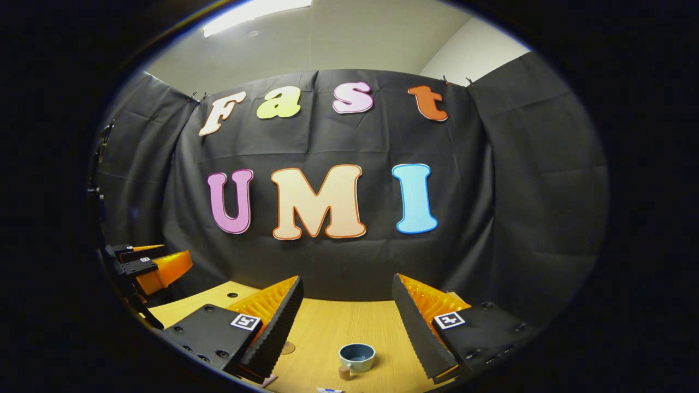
Roughly how far is the wooden desktop near x=327, y=333 from point x=334, y=207 in the actual scene, in centimetres? Write "unknown" for anything that's not in the picture.
Looks like 51.9cm.
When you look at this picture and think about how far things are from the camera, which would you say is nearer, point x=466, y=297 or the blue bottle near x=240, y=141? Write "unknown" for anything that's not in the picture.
unknown
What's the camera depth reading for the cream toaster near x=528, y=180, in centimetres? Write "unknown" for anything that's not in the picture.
unknown
How far does the camera sit from point x=481, y=180, in centimetres?
66.5cm or so.
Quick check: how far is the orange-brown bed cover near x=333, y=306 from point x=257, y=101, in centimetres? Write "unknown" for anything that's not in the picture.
unknown
How far does the camera sit from point x=492, y=220, in centimetres?
I'd estimate 63.9cm.
